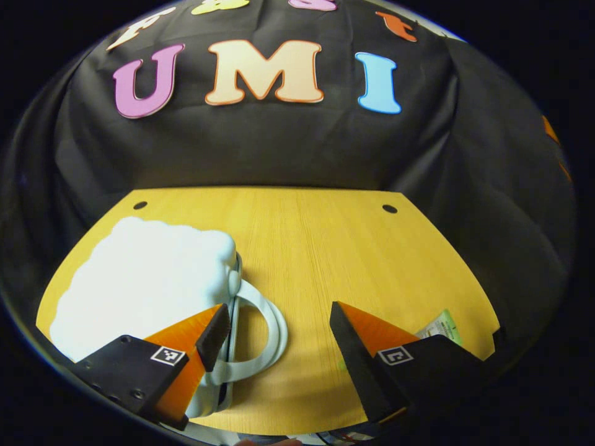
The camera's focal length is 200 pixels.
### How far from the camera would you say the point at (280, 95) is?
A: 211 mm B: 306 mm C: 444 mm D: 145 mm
C

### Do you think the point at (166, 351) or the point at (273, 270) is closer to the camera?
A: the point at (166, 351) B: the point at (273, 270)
A

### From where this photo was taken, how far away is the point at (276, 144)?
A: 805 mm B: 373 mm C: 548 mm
C

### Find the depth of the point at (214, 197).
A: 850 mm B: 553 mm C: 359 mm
B

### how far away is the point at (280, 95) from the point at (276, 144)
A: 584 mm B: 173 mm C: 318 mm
B

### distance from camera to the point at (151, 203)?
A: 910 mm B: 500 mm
B

